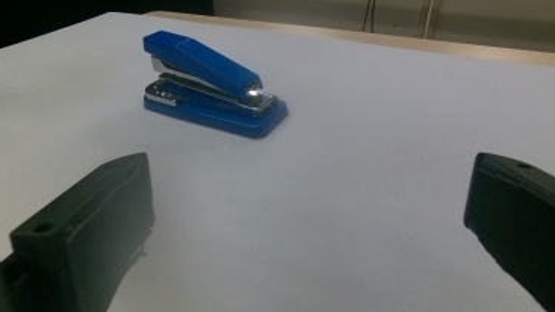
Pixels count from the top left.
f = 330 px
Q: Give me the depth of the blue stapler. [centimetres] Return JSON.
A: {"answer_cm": 27.4}
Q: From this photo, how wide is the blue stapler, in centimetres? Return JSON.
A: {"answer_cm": 5.8}
